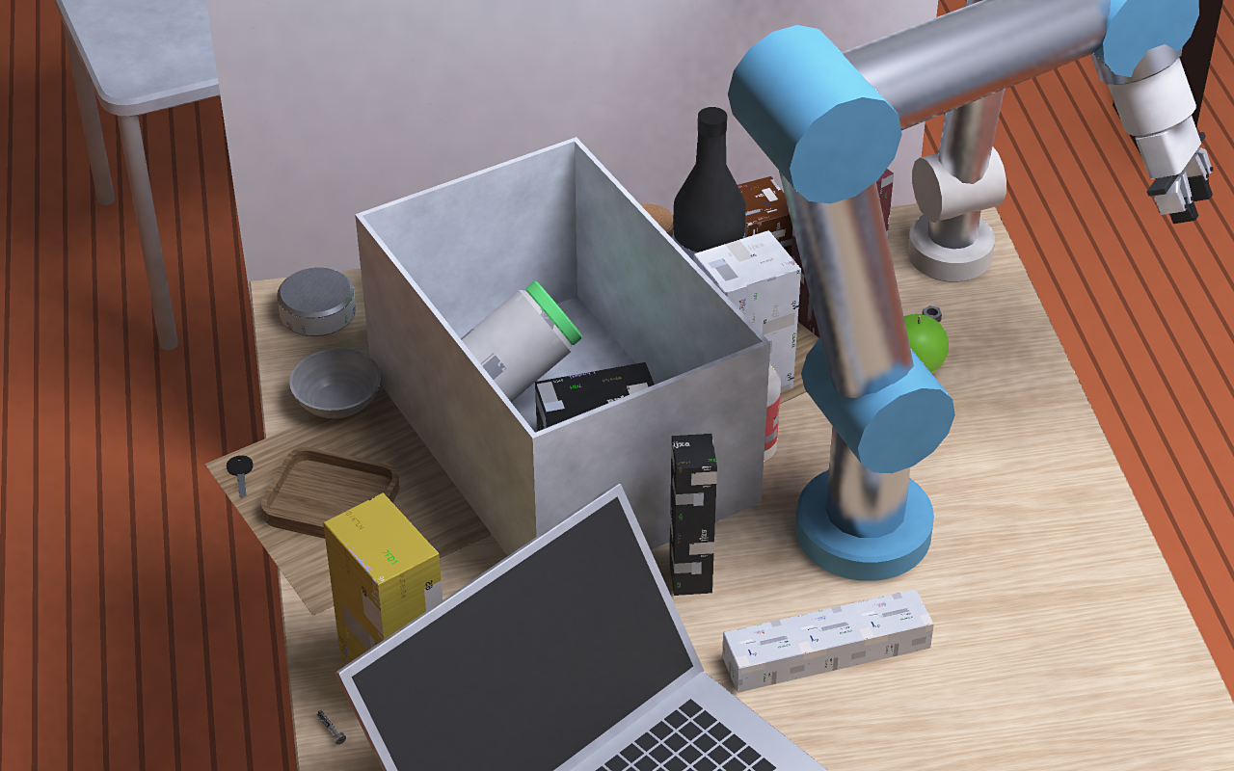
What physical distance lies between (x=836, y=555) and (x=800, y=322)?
37.9 cm

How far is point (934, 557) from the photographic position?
2.316 metres

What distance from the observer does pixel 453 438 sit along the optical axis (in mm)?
2341

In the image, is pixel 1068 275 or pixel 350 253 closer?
pixel 350 253

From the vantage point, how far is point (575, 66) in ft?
9.390

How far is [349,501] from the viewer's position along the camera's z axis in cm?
237.0

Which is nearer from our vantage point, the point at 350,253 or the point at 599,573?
the point at 599,573

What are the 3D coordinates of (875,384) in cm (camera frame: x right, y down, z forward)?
(23.9, -0.1, 213.7)

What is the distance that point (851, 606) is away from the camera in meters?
2.220

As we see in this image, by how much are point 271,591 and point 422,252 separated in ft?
2.748

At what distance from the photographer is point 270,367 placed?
2.525 meters

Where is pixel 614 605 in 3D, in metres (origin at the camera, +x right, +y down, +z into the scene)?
(-0.002, 0.203, 2.137)

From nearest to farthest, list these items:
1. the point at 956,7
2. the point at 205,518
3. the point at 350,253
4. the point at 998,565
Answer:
the point at 998,565
the point at 350,253
the point at 205,518
the point at 956,7

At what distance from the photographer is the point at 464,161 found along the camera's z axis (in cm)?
293.0

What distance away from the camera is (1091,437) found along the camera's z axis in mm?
2442

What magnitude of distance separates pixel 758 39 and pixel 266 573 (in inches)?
38.64

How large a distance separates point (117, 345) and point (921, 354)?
1.480 metres
